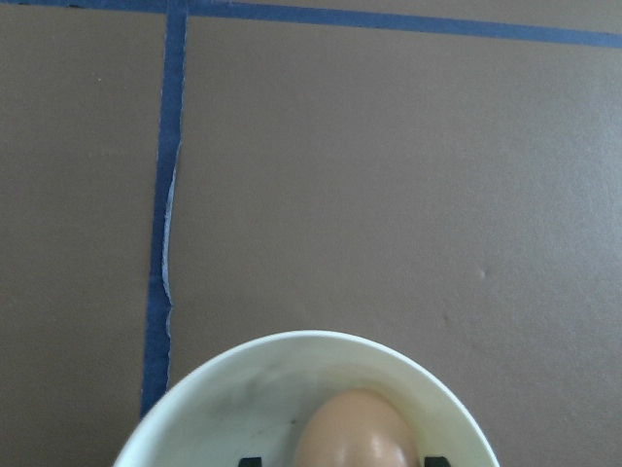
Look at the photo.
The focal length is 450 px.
Operator: What is the distance between the camera and point 212,157?
Robot: Roughly 20.5 cm
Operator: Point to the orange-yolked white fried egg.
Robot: No orange-yolked white fried egg visible
Operator: Is an egg in the frame?
Robot: Yes
Operator: How far back from the lens is point 13,397?
Robot: Roughly 16.7 cm
